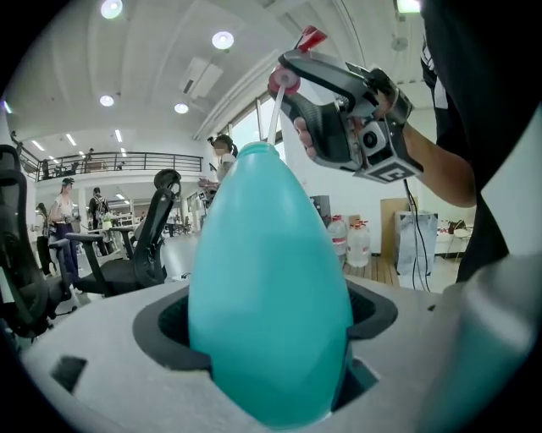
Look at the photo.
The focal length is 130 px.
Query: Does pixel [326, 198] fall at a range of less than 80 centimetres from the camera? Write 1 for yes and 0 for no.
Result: 0
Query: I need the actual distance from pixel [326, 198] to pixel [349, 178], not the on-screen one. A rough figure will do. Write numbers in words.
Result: Sixty-six centimetres.
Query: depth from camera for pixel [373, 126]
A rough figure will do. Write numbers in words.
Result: Ten centimetres.
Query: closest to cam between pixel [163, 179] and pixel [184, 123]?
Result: Pixel [163, 179].
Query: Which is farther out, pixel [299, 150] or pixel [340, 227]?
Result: Pixel [299, 150].
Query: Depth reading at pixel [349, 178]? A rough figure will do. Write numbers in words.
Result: Two hundred eight centimetres.
